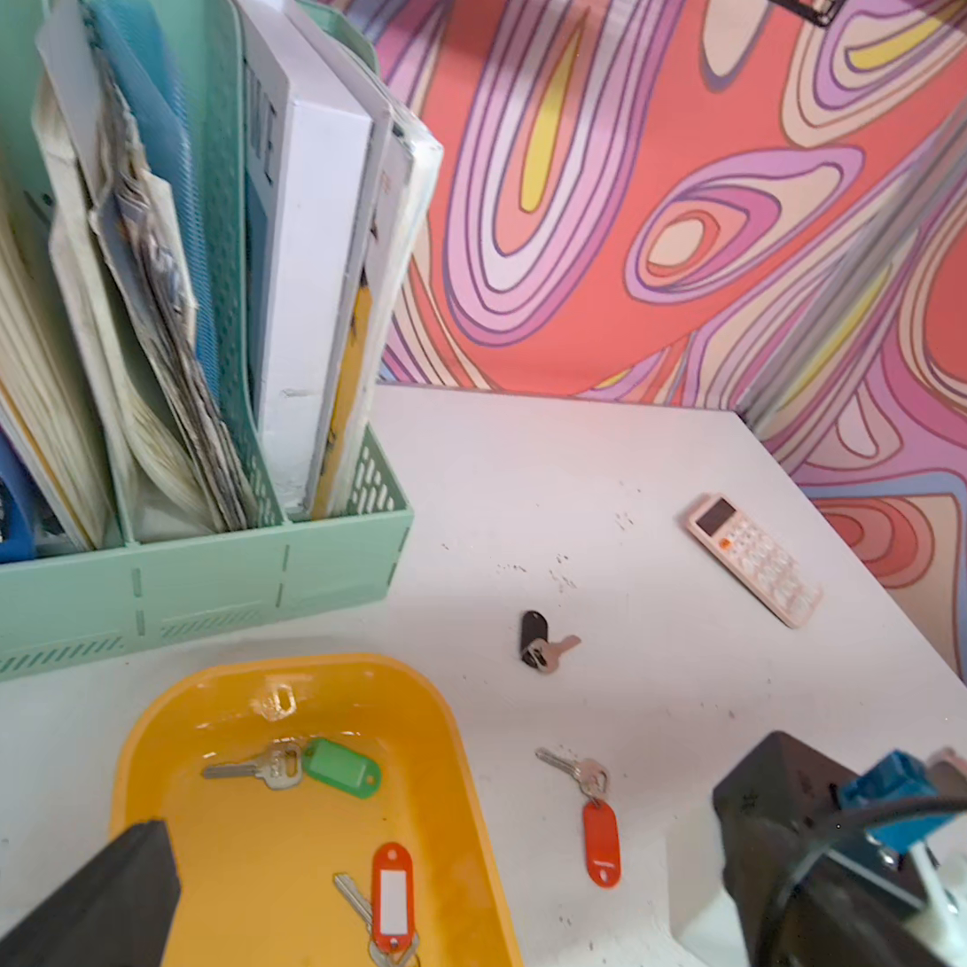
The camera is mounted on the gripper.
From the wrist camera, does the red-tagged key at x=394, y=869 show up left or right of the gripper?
left
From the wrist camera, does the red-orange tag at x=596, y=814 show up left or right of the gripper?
right
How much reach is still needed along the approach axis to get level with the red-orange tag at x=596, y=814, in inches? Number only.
8.0
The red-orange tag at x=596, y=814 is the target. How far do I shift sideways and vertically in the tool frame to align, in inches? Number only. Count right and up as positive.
[3.8, -9.6]
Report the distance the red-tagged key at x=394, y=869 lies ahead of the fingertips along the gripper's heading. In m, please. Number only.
0.149
